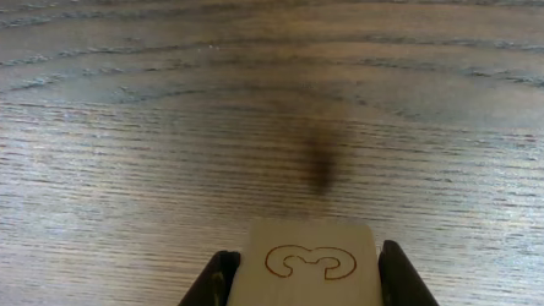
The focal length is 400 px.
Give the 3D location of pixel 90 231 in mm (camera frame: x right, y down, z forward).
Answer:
(-58, 25, 133)

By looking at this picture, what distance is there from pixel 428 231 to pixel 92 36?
0.10 meters

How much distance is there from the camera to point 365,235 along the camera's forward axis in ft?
0.29

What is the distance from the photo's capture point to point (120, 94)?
104mm

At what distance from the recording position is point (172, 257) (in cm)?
13.4

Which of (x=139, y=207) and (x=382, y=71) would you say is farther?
(x=139, y=207)

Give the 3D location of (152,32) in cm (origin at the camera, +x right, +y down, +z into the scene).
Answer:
(-2.8, -2.9, 9.4)

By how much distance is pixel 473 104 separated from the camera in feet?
0.30

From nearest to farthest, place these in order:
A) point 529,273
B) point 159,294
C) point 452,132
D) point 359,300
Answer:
point 359,300, point 452,132, point 529,273, point 159,294

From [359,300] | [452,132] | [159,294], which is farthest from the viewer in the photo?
[159,294]

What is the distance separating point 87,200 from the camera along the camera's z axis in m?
0.13

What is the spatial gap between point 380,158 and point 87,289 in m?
0.12

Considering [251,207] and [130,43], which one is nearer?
[130,43]

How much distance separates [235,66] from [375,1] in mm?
36

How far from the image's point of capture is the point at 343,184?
0.358 ft

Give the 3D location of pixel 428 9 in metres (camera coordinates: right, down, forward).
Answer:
(0.034, -0.031, 0.082)

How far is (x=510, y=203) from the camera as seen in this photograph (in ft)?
0.34

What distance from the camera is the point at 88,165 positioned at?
0.12 metres

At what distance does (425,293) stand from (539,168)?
0.178 ft

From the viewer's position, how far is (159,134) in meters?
0.11

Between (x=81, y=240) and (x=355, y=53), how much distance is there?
10.7 cm

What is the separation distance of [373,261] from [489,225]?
1.90 inches

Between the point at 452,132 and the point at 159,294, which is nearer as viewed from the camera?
the point at 452,132
